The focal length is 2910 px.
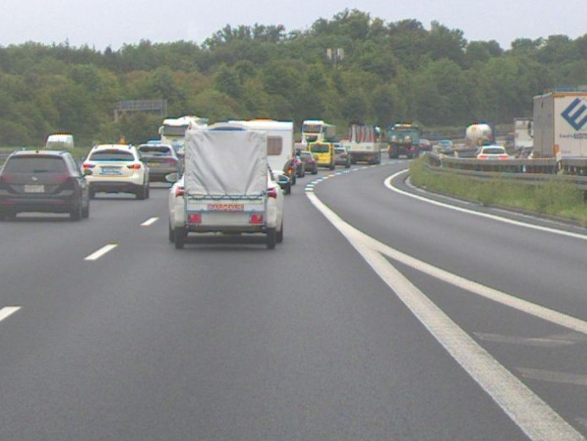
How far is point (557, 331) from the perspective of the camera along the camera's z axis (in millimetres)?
24245

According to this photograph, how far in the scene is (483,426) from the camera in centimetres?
1591

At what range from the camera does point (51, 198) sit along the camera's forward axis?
5894 centimetres

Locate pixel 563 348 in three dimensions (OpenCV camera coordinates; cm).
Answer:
(205, 97, 2211)

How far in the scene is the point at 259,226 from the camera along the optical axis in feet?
144

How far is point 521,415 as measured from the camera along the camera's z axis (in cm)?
1654

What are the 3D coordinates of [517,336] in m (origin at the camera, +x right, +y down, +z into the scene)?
(1.81, 0.93, 23.52)

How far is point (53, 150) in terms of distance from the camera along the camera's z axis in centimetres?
5935

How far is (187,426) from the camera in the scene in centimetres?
1588

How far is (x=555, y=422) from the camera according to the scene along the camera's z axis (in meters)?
16.1

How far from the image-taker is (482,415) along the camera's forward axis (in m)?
16.5
